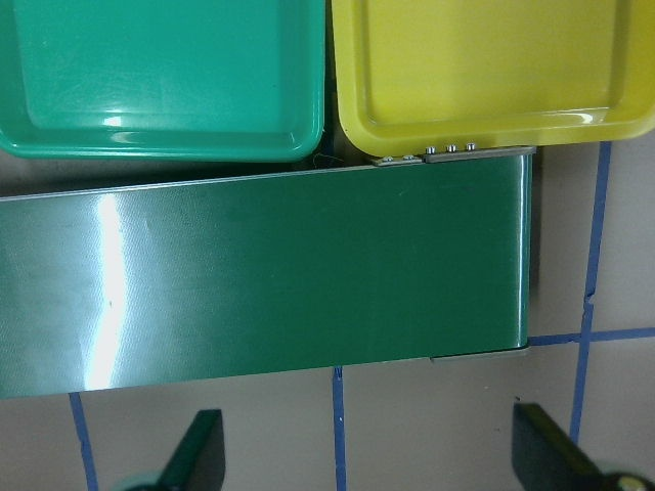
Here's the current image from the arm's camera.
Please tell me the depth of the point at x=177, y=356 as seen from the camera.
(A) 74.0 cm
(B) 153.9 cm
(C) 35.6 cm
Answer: C
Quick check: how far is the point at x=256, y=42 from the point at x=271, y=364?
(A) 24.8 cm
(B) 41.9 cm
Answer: A
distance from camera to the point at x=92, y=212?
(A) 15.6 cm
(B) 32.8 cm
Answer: B
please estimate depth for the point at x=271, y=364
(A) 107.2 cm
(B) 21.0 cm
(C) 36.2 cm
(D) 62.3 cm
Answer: C
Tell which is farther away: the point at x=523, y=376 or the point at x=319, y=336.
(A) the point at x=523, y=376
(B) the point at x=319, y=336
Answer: A
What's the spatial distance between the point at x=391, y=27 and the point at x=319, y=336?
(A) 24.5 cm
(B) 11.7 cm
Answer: A
